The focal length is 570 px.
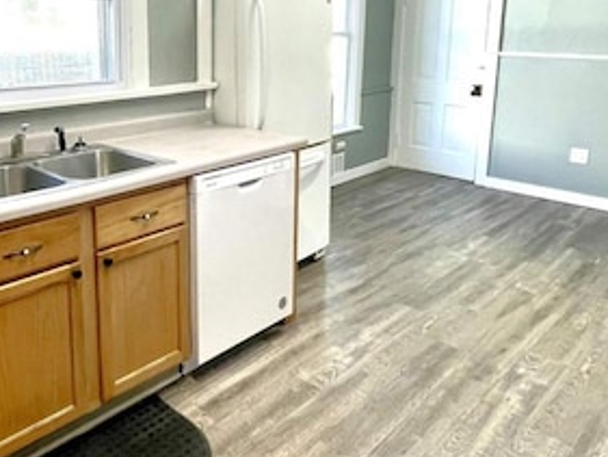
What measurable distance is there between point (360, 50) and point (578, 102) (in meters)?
1.63

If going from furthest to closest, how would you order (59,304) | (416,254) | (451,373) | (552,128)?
(552,128)
(416,254)
(451,373)
(59,304)

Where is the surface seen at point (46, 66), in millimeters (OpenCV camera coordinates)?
(-1134, -711, 2253)

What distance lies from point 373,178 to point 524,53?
155 centimetres

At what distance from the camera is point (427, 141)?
547 centimetres

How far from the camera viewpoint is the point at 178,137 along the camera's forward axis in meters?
2.61

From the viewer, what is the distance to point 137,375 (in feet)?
6.98

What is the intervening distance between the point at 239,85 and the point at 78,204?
142 centimetres

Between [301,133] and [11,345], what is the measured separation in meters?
1.92

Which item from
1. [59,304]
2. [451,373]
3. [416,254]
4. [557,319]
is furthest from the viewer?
[416,254]

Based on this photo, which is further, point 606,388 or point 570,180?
point 570,180

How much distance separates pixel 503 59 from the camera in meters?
4.88

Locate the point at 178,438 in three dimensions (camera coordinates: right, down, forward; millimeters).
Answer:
(-461, 719, 2071)

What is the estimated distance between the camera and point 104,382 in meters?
2.02

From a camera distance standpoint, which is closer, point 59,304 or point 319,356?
point 59,304

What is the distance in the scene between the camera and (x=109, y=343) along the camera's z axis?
78.3 inches

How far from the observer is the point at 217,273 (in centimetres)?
233

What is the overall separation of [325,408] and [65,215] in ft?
4.03

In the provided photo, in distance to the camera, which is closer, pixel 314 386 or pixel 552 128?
pixel 314 386

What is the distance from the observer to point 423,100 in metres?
5.36

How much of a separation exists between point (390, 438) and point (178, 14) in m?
2.07

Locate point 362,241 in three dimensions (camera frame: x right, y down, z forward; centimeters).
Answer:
(33, 5, 389)

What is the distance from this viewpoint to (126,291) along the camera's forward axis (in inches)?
78.4
